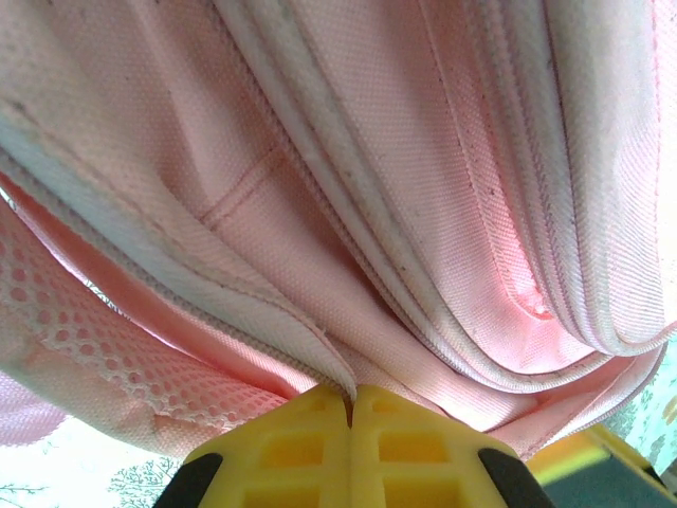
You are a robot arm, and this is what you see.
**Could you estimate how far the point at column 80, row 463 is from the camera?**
15.0cm, roughly.

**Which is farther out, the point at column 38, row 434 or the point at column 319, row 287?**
The point at column 38, row 434, I'd say.

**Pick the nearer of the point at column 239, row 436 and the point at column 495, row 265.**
The point at column 239, row 436 is nearer the lens.

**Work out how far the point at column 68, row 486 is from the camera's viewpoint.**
I'd estimate 15.0cm.

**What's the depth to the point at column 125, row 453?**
Depth: 15.7cm.

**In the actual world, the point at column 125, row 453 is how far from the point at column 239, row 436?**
Around 12.0cm, point to point.

